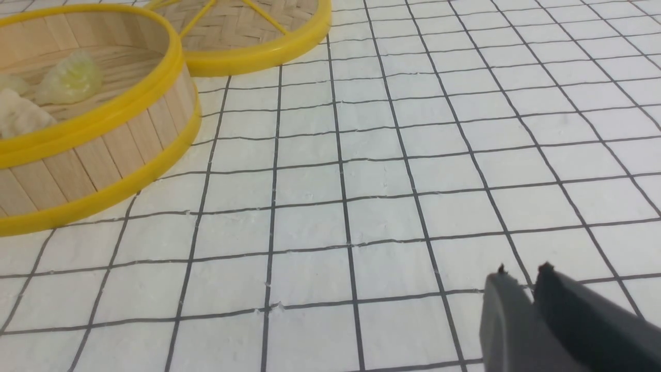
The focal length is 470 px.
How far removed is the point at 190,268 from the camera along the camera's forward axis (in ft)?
0.909

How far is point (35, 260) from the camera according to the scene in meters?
0.289

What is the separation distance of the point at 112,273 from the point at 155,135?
0.101 m

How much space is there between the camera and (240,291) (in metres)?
0.263

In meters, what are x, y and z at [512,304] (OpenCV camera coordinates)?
(0.034, 0.022, 0.094)

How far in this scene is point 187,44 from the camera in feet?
1.460

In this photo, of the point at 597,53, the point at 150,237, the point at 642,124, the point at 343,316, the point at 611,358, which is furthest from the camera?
the point at 597,53

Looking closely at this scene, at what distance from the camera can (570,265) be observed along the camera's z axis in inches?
10.25

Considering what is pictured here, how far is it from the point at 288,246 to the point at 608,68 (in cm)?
32.2

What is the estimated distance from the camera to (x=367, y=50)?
0.461 m

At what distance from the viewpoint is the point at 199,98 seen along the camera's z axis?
1.294 ft

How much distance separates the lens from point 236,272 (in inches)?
10.74

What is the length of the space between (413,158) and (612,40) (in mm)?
259

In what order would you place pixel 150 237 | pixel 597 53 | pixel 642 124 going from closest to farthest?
pixel 150 237 < pixel 642 124 < pixel 597 53

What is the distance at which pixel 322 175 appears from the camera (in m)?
0.330

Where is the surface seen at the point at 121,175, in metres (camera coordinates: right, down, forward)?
(-0.148, -0.013, 0.317)

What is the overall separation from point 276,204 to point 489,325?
231 millimetres

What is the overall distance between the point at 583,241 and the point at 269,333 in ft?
0.606

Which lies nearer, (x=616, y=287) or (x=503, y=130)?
(x=616, y=287)

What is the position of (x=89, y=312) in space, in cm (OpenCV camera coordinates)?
(-13.8, 6.5, 25.9)

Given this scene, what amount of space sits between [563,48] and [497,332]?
42.6 centimetres

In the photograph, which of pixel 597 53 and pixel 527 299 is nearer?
pixel 527 299
